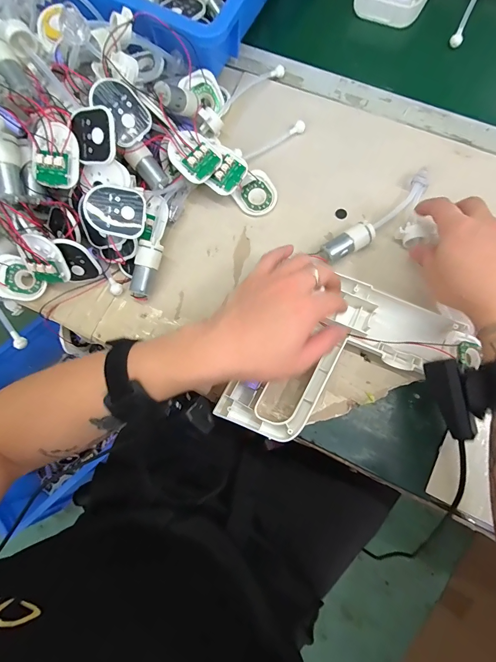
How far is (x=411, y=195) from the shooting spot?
0.404m

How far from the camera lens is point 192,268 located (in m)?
0.400

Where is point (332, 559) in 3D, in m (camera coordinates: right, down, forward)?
(0.117, 0.318, 0.474)

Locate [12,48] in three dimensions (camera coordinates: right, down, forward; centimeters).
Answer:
(-23.5, -28.1, 34.0)

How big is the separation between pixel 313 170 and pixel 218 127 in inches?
5.11

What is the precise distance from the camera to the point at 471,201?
1.101 feet

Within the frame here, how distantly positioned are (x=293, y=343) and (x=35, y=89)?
0.354 metres

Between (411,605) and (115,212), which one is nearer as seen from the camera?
(115,212)

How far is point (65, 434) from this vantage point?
28.7cm

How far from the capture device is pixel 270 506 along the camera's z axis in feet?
1.450

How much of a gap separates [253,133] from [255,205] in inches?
4.24

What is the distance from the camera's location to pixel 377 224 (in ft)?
1.285

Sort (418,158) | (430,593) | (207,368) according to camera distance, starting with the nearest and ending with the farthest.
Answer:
(207,368) < (418,158) < (430,593)

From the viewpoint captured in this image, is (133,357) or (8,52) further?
(8,52)

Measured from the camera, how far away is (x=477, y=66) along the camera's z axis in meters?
0.466

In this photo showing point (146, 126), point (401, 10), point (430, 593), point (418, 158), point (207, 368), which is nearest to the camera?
point (207, 368)

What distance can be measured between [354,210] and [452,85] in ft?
0.835

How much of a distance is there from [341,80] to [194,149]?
0.793 feet

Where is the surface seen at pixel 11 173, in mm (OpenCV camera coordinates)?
(-229, -152, 331)

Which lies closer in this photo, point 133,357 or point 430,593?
point 133,357

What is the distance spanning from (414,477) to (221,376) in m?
0.236

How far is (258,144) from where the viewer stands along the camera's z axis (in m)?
0.436

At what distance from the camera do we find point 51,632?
199mm
